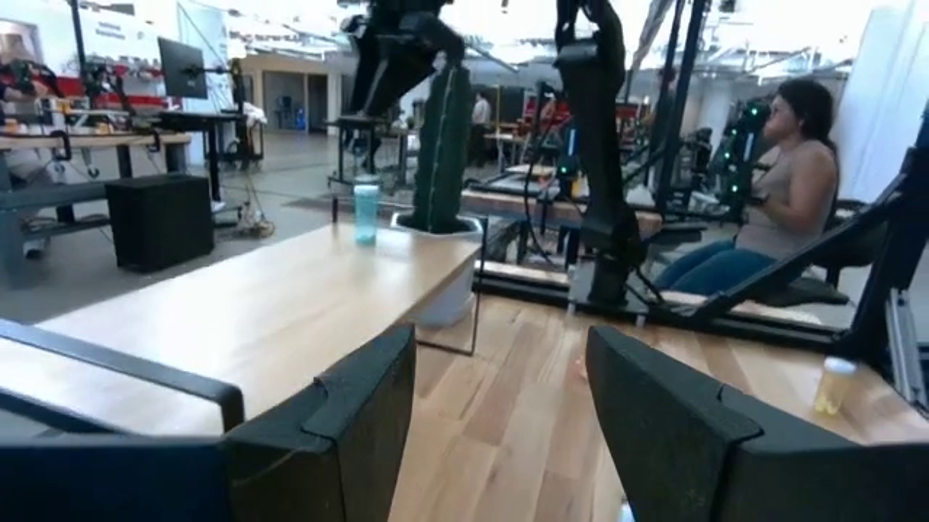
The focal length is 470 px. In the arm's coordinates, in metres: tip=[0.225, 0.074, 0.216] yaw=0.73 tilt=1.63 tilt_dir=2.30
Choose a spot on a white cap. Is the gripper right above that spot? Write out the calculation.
White cap: pixel (366, 189)
Going straight down, the gripper lands: below the picture
Offset right in the picture ≈ -0.120 m
Offset up in the picture ≈ 0.412 m
Picture right, in the arm's axes = (cos(yaw), sin(yaw)) = (cos(0.73), sin(0.73)) = (0.745, 0.667)
Picture up, in the arm's axes = (-sin(yaw), cos(yaw)) = (-0.667, 0.745)
Move = offset right · picture right + offset up · picture up = -0.120 · (0.745, 0.667) + 0.412 · (-0.667, 0.745) = (-0.364, 0.227) m
Target = tip + move = (0.225, 0.074) + (-0.364, 0.227) = (-0.139, 0.301) m
Length of the move = √((-0.364)² + 0.227²) = 0.429 m
Lined up (within 0.02 m)? 0.429 ≥ 0.02, so no
